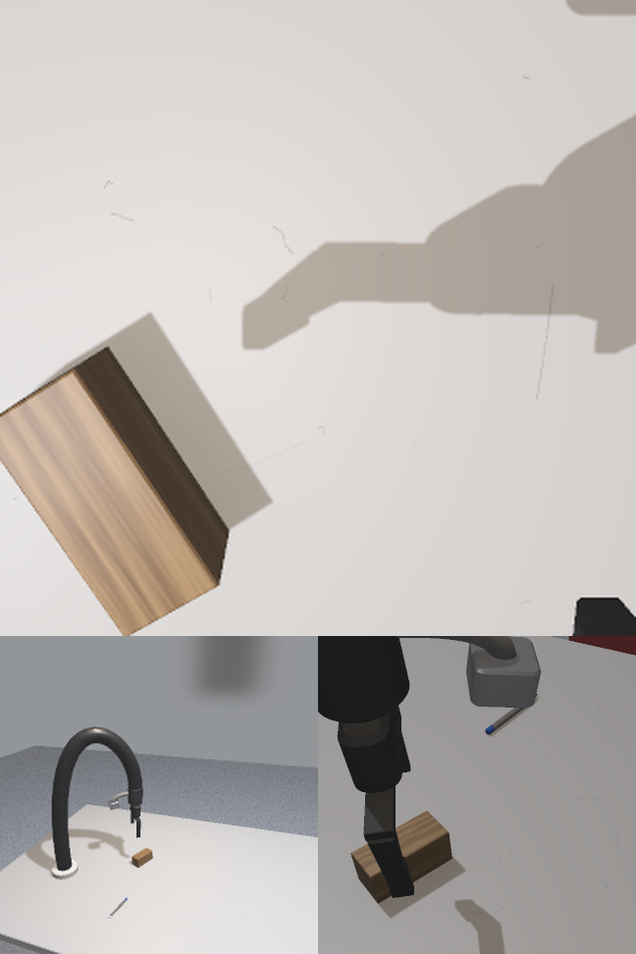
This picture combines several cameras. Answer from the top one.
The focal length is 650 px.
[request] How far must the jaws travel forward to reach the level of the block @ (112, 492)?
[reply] 2.9 in
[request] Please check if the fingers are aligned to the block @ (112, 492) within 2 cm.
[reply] no
